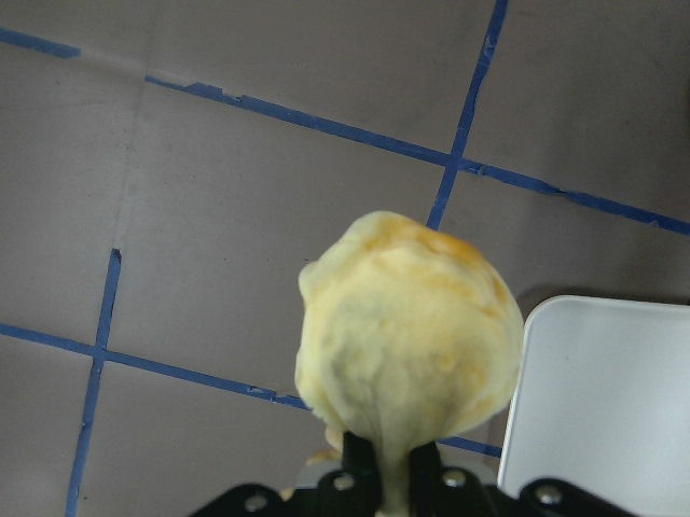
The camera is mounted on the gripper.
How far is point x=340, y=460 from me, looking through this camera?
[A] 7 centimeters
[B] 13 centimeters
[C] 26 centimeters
B

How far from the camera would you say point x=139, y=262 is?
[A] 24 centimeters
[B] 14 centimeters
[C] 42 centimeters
C

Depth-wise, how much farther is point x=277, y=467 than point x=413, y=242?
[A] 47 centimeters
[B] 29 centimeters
B

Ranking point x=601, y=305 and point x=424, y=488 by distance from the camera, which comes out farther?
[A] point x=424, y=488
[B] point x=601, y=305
B

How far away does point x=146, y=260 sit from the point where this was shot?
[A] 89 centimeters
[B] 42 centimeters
B

